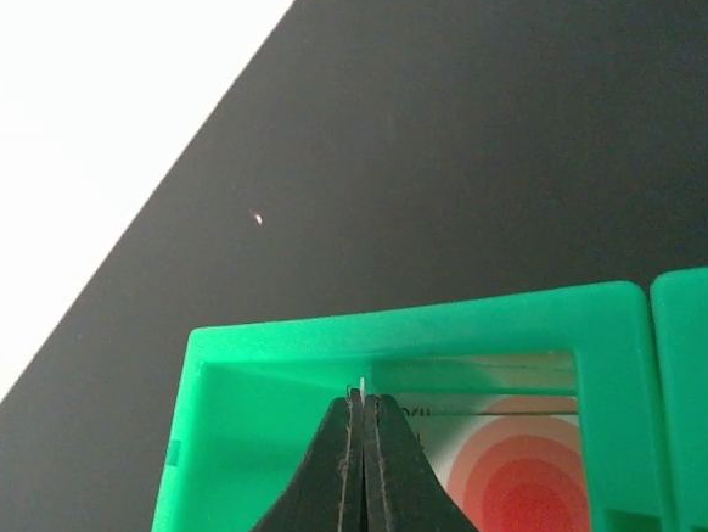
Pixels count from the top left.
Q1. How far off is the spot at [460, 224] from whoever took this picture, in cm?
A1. 18.7 centimetres.

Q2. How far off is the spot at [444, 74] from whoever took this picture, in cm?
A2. 21.9 centimetres.

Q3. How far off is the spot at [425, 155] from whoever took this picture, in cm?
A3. 21.1 centimetres.

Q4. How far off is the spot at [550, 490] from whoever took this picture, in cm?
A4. 12.6 centimetres.

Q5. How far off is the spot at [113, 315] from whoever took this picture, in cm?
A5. 37.9 centimetres.

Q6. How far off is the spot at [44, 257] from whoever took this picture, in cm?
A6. 42.3 centimetres.

